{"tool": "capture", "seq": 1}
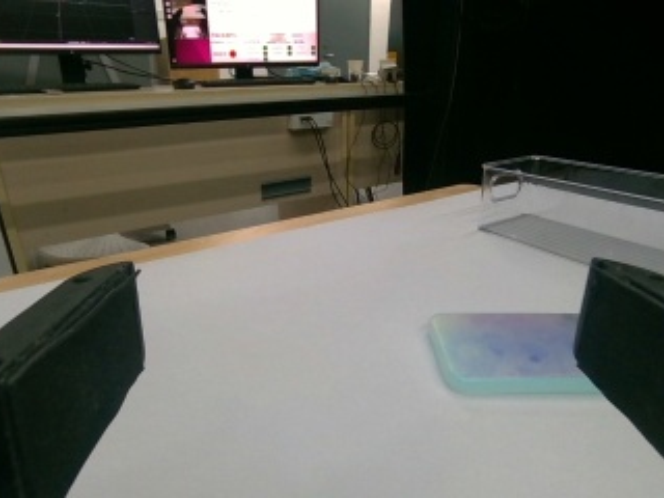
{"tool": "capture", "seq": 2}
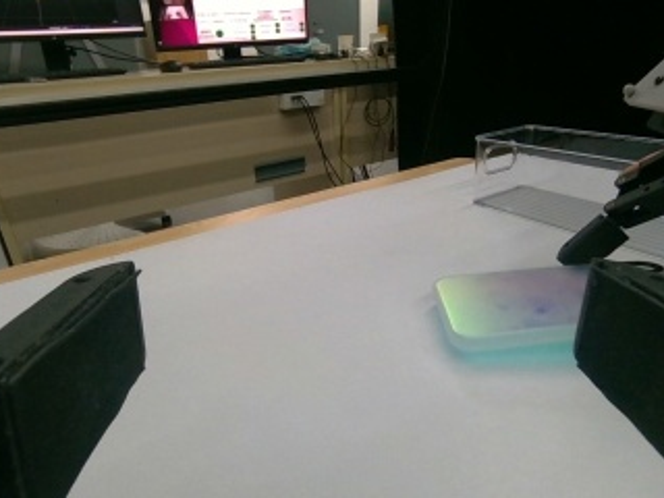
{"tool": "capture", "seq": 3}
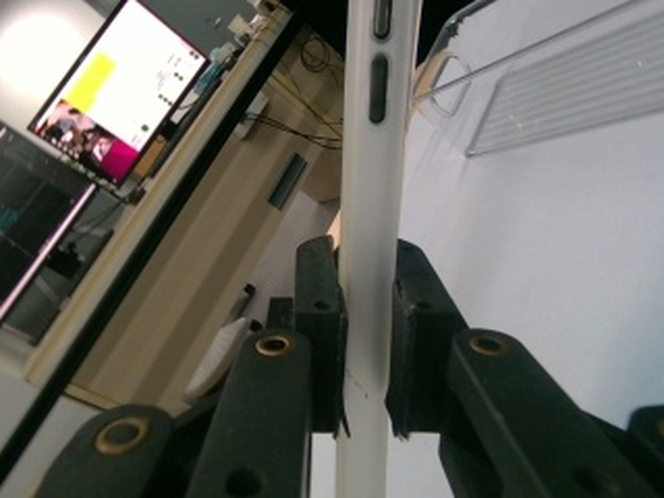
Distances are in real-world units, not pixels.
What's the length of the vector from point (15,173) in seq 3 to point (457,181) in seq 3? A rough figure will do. It comes to 1.65 metres.
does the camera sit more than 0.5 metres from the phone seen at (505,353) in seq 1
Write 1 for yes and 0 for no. 0
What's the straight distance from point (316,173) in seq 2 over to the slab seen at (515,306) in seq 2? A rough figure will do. It comes to 1.56 metres.
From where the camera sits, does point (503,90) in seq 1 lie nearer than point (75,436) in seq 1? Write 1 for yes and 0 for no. 0
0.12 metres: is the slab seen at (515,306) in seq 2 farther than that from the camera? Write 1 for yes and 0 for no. 1
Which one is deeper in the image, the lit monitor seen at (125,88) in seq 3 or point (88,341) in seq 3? That's the lit monitor seen at (125,88) in seq 3.
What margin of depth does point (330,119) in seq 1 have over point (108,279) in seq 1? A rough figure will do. By about 1.63 metres.
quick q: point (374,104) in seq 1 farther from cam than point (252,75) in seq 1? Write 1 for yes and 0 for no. 0
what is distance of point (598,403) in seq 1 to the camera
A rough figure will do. The depth is 0.25 metres.
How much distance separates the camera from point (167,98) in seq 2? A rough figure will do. Point (167,98) in seq 2 sits about 1.08 metres away.
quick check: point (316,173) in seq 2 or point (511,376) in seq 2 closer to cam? point (511,376) in seq 2
